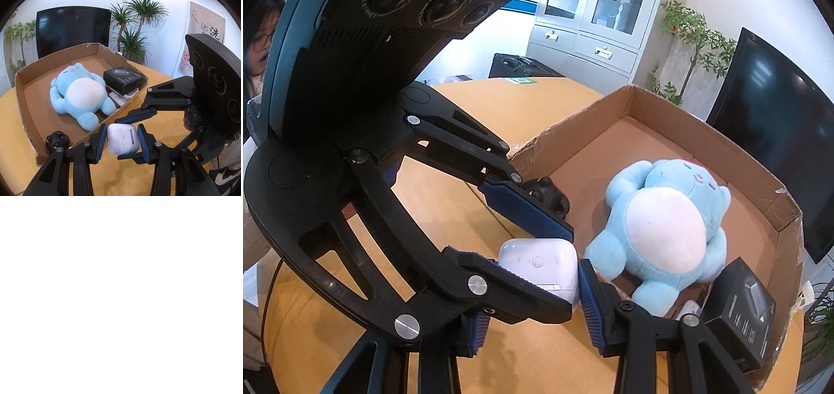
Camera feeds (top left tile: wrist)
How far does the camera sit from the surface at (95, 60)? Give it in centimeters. around 43.5 cm
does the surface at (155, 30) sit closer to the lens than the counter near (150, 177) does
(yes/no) no
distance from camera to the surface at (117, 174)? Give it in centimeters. around 16.7 cm
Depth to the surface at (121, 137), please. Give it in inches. around 4.2 in
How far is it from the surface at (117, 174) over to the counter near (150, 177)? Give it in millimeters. around 82 mm
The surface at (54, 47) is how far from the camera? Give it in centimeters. around 74.3 cm
